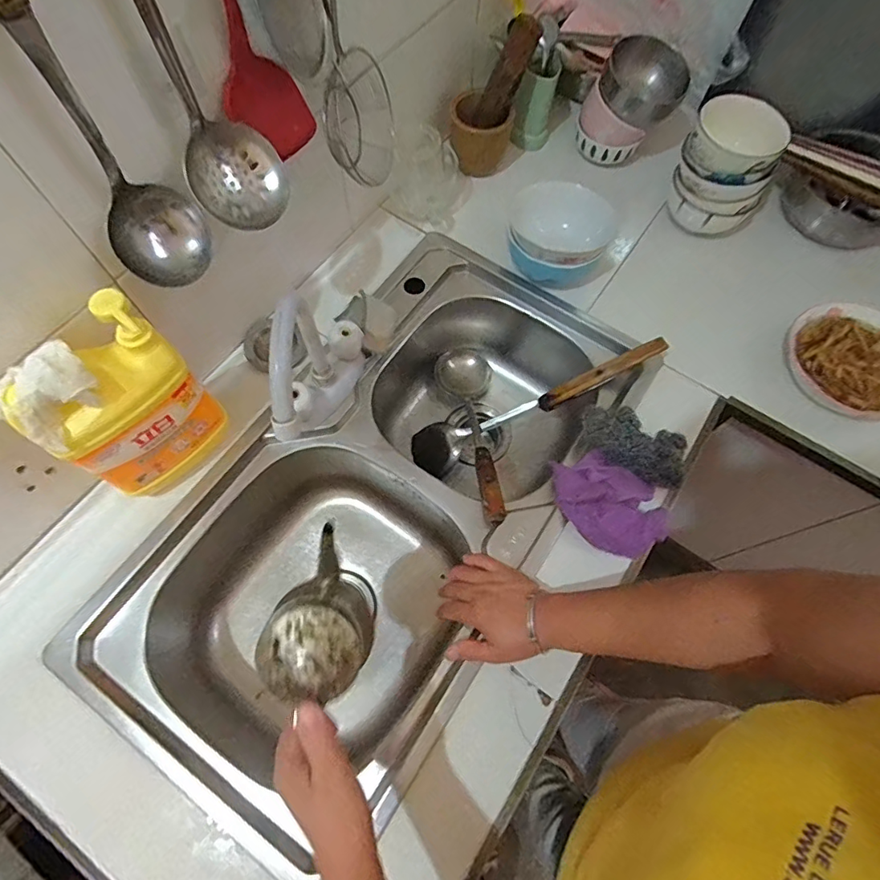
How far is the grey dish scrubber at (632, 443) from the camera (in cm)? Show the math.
Endpoints: (582, 420), (684, 468)
True size ≈ 14.0 cm
Size in the image = sqrt((684 - 582)^2 + (468 - 420)^2) = 113 px
Focal length ≈ 510 px
Distance = focal length * true size / size in the image = 510 * 14.0 / 113 = 63.2 cm
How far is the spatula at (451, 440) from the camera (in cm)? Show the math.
Endpoints: (425, 471), (661, 338)
True size ≈ 39.3 cm
Size in the image = sqrt((661 - 425)^2 + (471 - 338)^2) = 271 px
Distance = focal length * true size / size in the image = 510 * 39.3 / 271 = 74.0 cm
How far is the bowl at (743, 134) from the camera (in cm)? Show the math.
Endpoints: (685, 140), (790, 140)
True size ≈ 14.4 cm
Size in the image = 790 - 685 = 105 px
Distance = focal length * true size / size in the image = 510 * 14.4 / 105 = 69.9 cm
